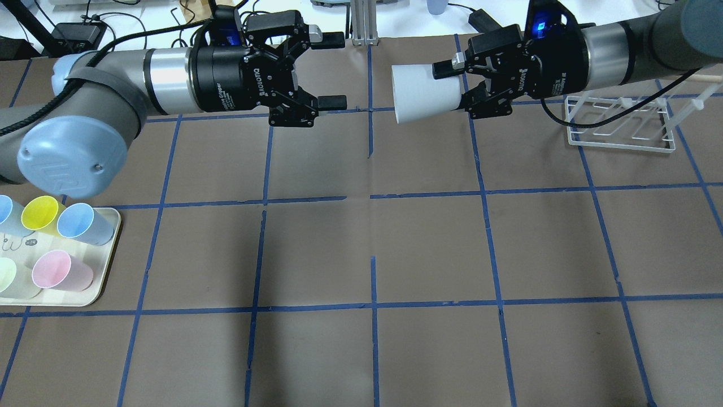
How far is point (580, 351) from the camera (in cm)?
73.3
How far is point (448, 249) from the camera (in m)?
0.828
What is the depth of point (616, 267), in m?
0.796
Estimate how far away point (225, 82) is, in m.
0.439
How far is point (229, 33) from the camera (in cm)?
49.1
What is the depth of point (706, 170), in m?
0.867
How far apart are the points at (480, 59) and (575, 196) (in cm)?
53.4
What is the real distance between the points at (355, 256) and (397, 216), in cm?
12.9
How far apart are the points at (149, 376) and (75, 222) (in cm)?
36.8
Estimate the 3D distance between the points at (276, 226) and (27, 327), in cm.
53.3
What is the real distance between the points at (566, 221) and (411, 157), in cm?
35.9
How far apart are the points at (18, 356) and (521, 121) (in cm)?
118.1
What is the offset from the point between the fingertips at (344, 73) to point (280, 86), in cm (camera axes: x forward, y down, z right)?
-0.5, 1.7, -7.6
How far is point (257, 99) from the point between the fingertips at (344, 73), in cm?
11.1
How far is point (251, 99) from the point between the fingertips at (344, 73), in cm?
11.5
